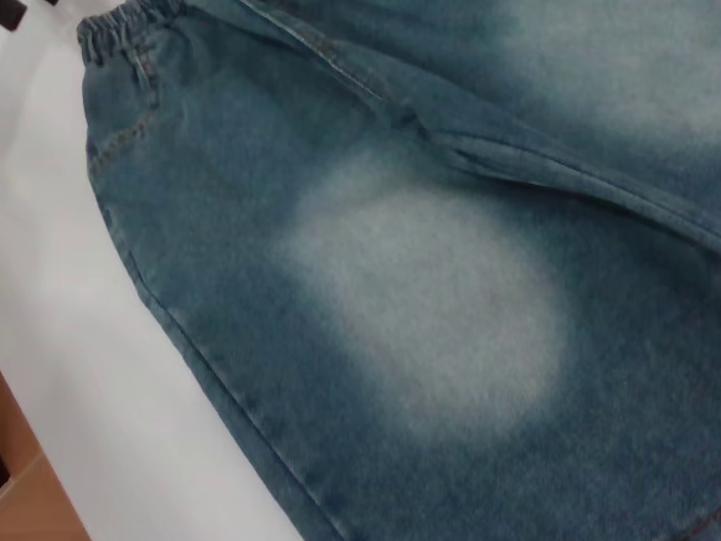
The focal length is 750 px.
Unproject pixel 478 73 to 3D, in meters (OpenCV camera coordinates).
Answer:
(0.060, -0.101, 0.386)

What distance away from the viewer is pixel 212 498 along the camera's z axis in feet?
1.128

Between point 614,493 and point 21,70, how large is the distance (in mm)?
545

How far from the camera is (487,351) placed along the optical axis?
31.7 cm

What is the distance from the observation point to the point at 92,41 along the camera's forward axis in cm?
55.5

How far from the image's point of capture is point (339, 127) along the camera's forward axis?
413mm

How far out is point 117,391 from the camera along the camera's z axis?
400 mm

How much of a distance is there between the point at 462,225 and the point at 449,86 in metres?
0.080

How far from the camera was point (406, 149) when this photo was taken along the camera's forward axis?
0.384m

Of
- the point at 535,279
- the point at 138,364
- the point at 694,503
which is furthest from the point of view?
the point at 138,364

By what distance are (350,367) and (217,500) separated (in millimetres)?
85

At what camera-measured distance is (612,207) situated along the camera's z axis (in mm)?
320

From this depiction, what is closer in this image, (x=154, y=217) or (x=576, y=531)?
(x=576, y=531)

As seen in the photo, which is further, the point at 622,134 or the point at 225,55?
the point at 225,55

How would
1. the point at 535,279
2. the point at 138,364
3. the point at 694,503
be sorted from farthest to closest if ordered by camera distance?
the point at 138,364
the point at 535,279
the point at 694,503

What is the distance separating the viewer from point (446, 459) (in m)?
0.303

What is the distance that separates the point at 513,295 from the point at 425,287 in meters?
0.042

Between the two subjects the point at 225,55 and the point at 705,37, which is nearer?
the point at 705,37

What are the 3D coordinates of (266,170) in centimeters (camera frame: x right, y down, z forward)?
(-5.3, -5.6, 42.4)

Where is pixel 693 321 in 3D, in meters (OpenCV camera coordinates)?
(0.125, 0.019, 0.285)

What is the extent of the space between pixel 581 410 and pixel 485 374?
0.136 ft

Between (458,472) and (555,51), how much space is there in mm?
209

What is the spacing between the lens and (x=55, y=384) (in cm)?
42.4
